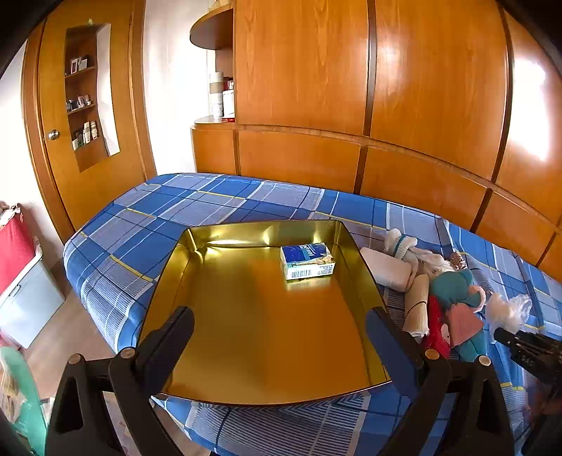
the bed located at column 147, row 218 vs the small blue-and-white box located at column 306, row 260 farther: bed
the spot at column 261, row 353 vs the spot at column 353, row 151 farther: spot at column 353, row 151
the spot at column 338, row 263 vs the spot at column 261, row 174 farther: spot at column 261, row 174
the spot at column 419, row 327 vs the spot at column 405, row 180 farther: spot at column 405, row 180
